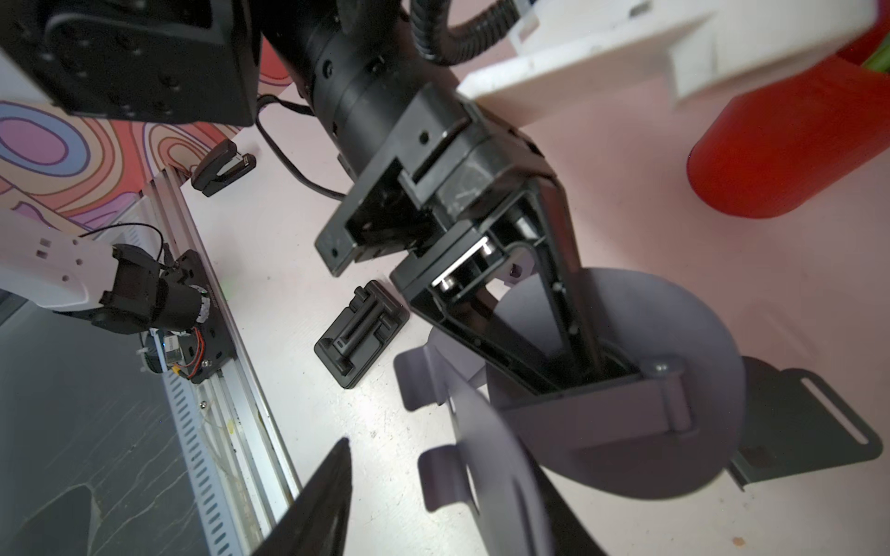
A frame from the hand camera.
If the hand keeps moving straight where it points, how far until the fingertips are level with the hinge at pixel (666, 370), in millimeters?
approx. 10 millimeters

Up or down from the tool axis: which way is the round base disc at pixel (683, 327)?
up

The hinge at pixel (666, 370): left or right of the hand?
right

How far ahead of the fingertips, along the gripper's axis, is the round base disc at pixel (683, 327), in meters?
approx. 0.022 meters

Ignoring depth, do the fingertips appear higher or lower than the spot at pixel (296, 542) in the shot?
higher

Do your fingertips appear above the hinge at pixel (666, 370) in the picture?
nope

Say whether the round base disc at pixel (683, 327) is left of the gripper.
nope

